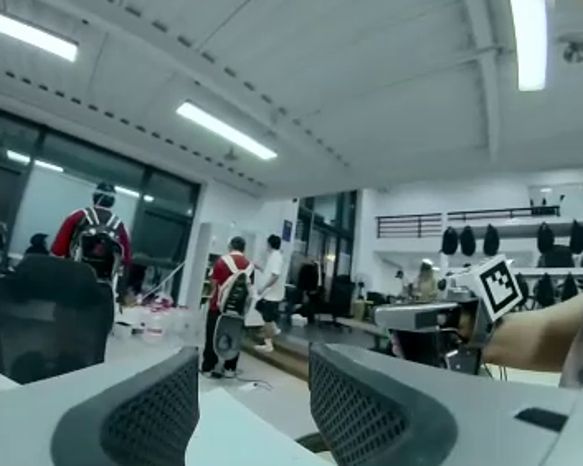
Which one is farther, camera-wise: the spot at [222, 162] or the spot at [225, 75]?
The spot at [222, 162]

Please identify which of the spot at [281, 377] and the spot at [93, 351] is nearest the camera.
The spot at [93, 351]

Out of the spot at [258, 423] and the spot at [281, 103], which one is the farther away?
The spot at [281, 103]

